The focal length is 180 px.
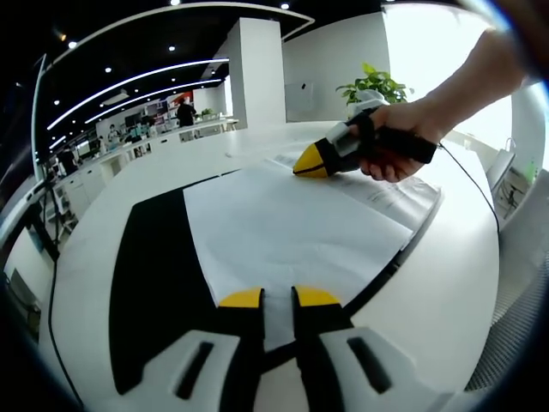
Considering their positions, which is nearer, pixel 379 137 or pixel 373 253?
pixel 373 253

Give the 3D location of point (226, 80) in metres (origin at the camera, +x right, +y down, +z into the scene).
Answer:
(-1.849, -4.562, 5.231)

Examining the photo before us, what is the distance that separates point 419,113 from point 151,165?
0.735 m

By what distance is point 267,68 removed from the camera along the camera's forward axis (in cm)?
230.5

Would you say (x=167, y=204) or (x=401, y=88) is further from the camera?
(x=401, y=88)

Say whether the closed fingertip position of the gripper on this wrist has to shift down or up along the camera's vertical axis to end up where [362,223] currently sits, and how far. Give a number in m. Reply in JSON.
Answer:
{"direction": "up", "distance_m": 0.040}

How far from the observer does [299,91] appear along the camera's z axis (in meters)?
2.956

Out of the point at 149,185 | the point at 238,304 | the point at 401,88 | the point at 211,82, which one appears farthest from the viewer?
the point at 211,82

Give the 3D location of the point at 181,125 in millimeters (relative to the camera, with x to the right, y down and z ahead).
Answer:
(-2344, -1966, 3682)

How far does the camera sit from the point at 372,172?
0.217 metres

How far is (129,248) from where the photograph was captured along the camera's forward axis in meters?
0.166

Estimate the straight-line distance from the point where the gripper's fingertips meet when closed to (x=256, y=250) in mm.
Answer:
53

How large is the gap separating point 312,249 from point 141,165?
0.726 m

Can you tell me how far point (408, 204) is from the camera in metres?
0.188

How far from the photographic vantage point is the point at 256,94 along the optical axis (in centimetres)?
246.0

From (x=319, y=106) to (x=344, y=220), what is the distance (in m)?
3.280

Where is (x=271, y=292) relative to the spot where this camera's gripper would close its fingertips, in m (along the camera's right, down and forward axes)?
(-0.007, 0.004, 0.006)

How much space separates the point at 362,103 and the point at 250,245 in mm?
260

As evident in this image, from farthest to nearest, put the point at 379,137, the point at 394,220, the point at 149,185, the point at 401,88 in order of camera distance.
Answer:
the point at 401,88, the point at 149,185, the point at 379,137, the point at 394,220

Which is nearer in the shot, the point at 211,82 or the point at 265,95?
the point at 265,95

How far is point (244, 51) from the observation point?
1.998m

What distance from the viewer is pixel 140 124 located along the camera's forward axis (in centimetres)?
381.0

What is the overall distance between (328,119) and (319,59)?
3.979 feet

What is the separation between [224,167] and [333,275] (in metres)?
0.330

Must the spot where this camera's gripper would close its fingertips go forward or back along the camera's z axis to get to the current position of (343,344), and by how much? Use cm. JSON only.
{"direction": "back", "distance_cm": 6.7}

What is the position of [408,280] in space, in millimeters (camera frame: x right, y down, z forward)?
(112, 63, 114)

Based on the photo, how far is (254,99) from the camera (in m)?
2.485
